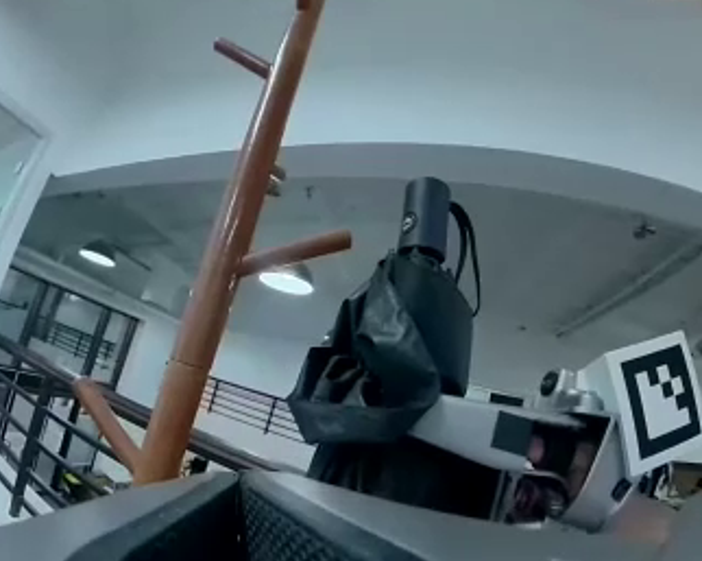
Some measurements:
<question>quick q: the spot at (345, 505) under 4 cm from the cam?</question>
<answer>No</answer>
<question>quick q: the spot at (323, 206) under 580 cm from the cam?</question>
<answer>Yes</answer>
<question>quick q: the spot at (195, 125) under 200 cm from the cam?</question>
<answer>Yes</answer>
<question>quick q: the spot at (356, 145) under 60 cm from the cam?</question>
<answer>No</answer>
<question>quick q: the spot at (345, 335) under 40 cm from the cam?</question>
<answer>Yes</answer>
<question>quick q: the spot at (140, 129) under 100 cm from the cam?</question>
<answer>No</answer>
